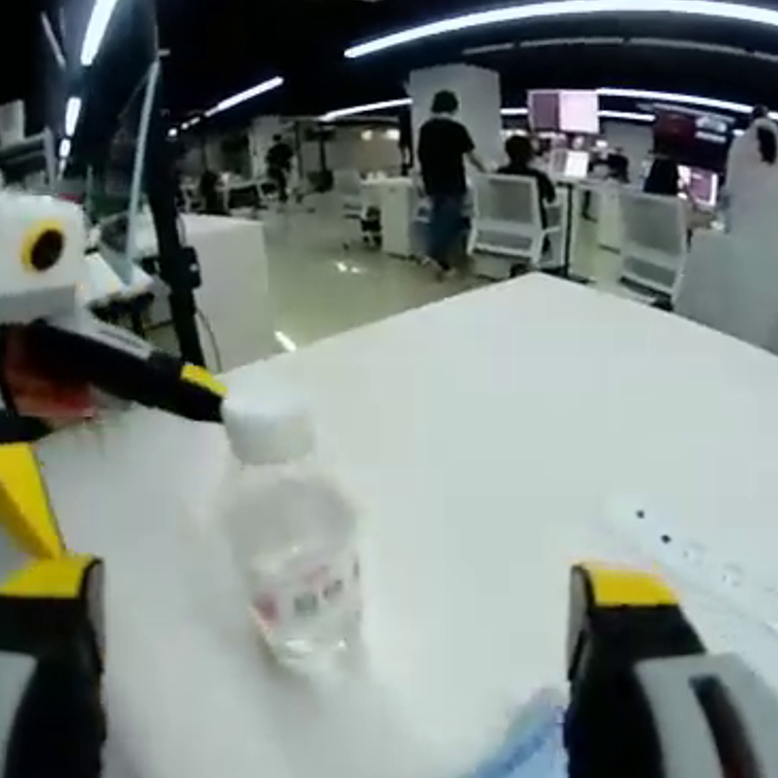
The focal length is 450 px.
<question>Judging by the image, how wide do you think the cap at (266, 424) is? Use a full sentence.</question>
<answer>The cap at (266, 424) measures 3.0 cm across.</answer>
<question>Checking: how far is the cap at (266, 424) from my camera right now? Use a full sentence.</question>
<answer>From where the picture was taken, the cap at (266, 424) is about 14.8 cm away.</answer>
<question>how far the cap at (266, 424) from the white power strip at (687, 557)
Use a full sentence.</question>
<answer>The direct distance between the cap at (266, 424) and the white power strip at (687, 557) works out to 33.1 cm.</answer>
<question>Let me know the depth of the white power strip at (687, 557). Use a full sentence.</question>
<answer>Looking through the camera, the white power strip at (687, 557) is about 23.8 cm away.</answer>
